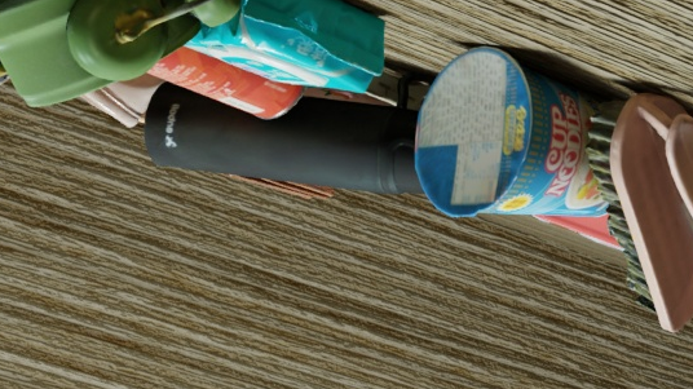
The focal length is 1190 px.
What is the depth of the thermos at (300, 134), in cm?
89.1
